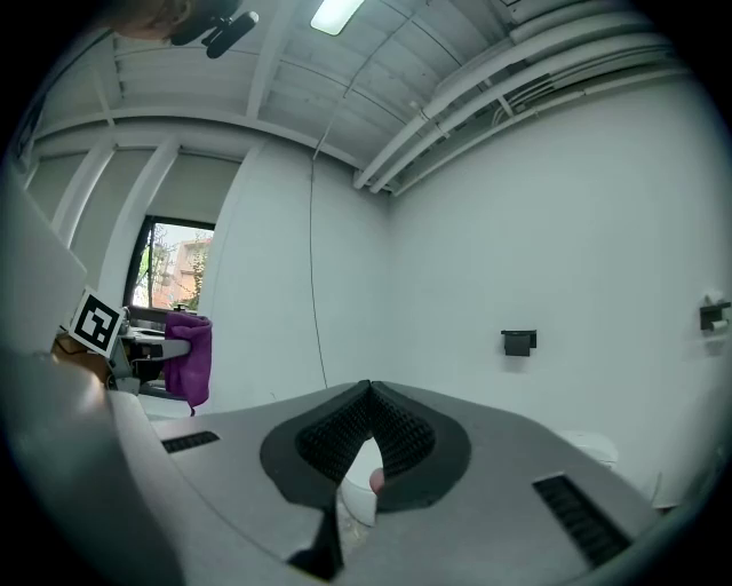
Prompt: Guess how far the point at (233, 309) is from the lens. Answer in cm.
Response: About 96.9 cm from the camera.

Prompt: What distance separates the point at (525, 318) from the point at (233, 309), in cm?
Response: Straight line: 178.0 cm.

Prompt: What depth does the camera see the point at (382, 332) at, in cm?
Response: Looks like 161.2 cm.

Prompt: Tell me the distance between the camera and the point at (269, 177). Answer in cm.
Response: That's 117.5 cm.

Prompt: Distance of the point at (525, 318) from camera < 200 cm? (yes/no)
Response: Yes.

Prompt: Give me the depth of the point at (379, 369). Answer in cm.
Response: Around 153.7 cm.

